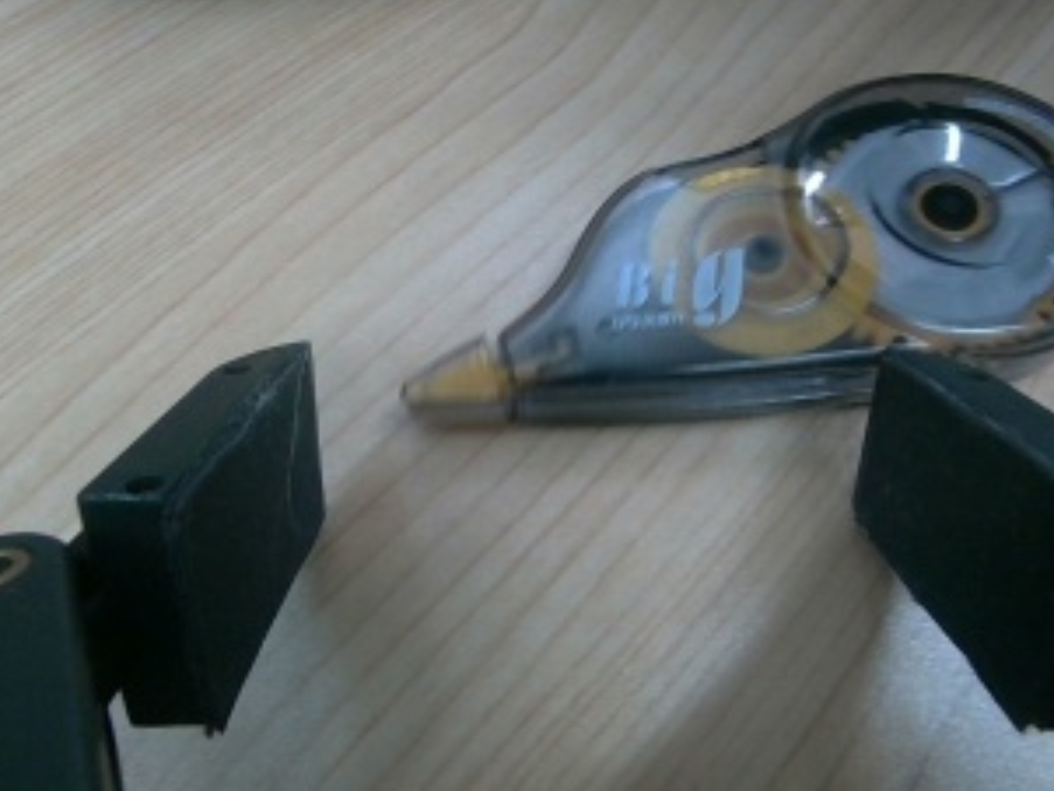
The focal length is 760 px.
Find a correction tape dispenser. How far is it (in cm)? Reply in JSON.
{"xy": [915, 222], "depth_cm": 10.6}
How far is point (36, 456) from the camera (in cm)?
11.2
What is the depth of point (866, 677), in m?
0.093
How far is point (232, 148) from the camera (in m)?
0.135
